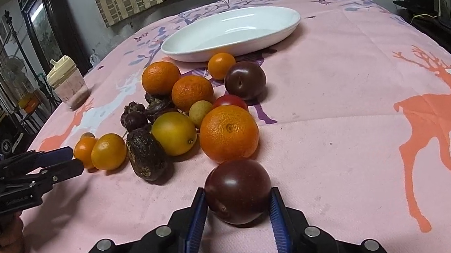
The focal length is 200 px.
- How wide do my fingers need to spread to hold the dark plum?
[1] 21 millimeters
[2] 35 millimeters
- [2] 35 millimeters
